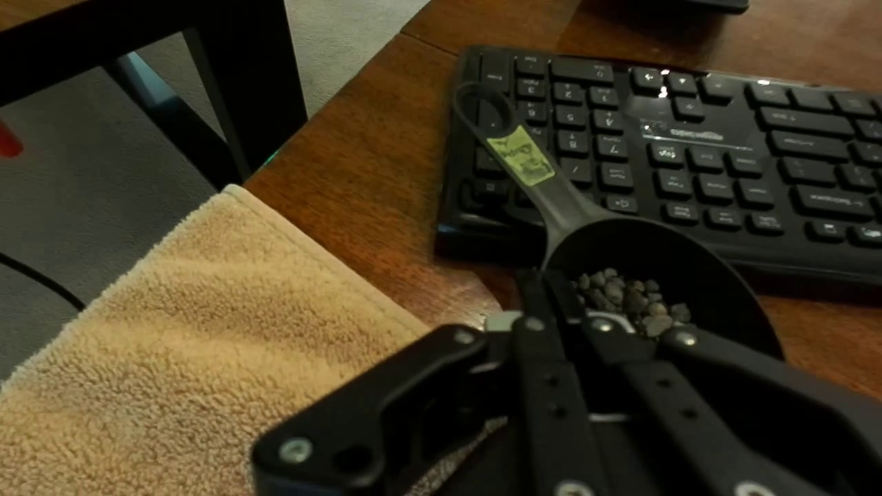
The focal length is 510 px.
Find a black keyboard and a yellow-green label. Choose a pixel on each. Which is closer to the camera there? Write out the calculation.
Black keyboard: at (730, 156), depth: about 24.2 cm
Yellow-green label: at (515, 147), depth: about 20.6 cm
Comparison: 20.6 < 24.2
Answer: yellow-green label
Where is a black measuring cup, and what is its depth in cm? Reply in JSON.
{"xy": [598, 238], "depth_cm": 18.5}
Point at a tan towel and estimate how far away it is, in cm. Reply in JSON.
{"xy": [240, 322], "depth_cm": 19.7}
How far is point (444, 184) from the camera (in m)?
0.225
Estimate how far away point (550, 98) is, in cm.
26.0
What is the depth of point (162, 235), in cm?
105.7
